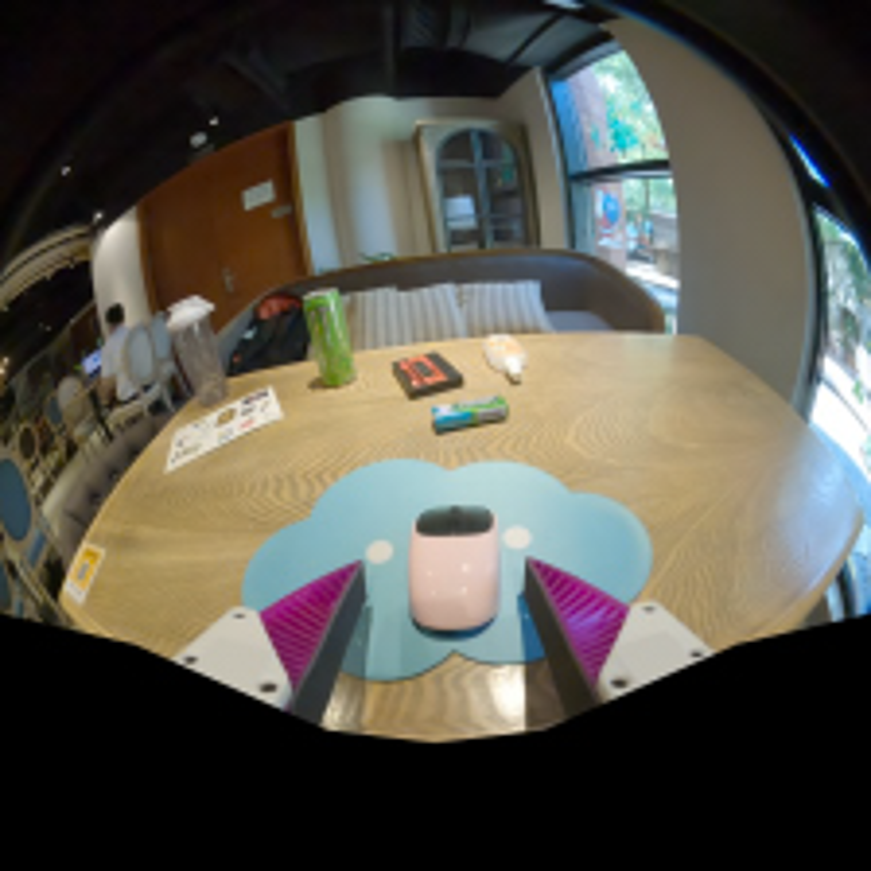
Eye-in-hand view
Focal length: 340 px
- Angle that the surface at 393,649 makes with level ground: 0°
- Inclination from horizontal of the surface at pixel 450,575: 5°
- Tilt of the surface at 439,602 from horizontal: 34°
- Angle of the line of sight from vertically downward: 56°
